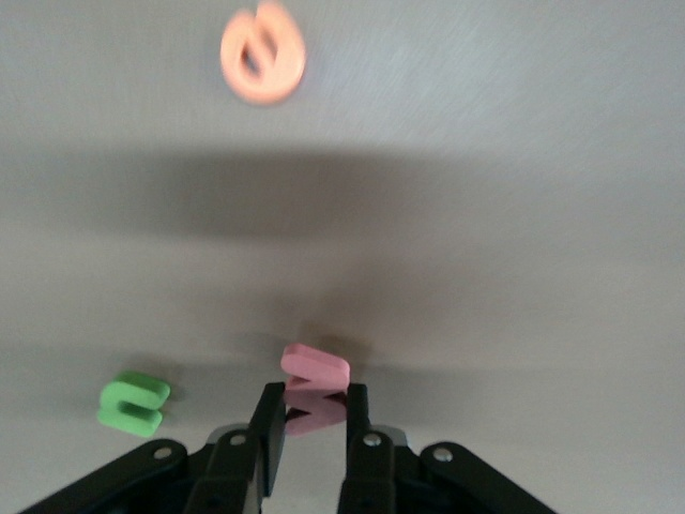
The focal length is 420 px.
- greater camera distance (pixel (310, 450), pixel (187, 245)): pixel (310, 450)
- pixel (89, 265) camera depth: 15.6 centimeters
- pixel (624, 101) camera distance: 13.7 centimeters
- pixel (286, 298) distance from viewpoint: 15.9 centimeters
- depth reading for pixel (249, 284): 15.7 centimeters
